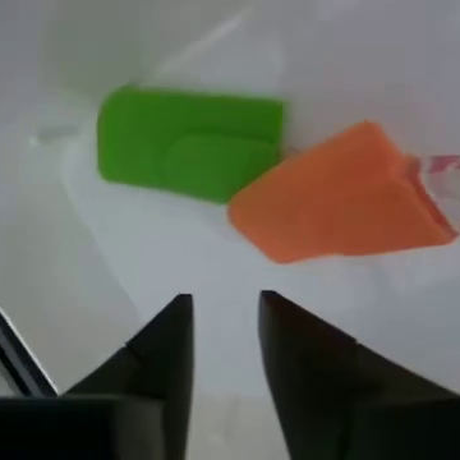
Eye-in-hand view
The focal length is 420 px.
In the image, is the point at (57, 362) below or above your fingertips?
In the image, the point at (57, 362) is below the fingertips.
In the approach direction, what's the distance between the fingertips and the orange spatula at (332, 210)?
About 20 mm.
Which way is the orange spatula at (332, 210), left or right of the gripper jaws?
Right, that's it.
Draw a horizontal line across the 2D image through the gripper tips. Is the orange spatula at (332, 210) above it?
Yes.
